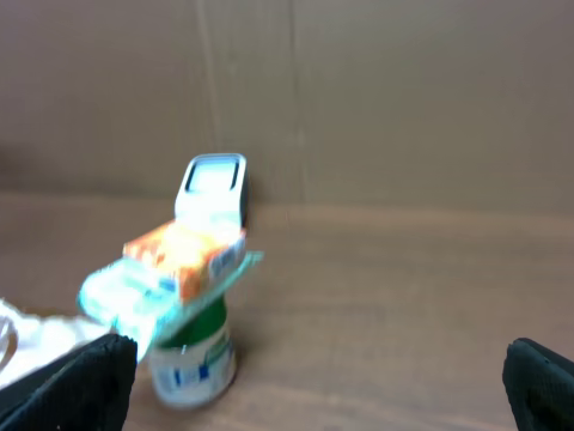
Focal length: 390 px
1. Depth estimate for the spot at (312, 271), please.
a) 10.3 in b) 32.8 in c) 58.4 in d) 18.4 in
d
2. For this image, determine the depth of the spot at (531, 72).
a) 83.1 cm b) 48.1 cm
b
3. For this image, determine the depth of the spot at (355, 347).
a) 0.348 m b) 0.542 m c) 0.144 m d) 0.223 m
a
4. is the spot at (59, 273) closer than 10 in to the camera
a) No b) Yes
a
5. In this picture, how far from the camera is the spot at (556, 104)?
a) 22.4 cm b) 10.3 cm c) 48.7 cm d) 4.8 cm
c
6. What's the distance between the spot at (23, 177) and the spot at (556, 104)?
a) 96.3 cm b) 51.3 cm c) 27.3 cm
a
